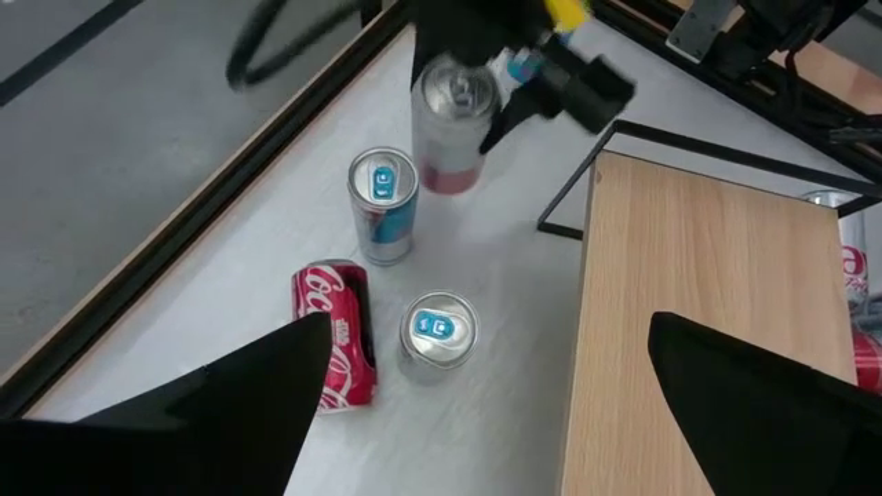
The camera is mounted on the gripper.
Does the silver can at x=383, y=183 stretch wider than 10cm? no
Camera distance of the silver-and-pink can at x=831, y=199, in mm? 346mm
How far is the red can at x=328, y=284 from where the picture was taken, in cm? 36.1cm
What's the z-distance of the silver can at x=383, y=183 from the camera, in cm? 32.2cm
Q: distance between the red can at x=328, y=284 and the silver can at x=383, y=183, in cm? 9.8cm
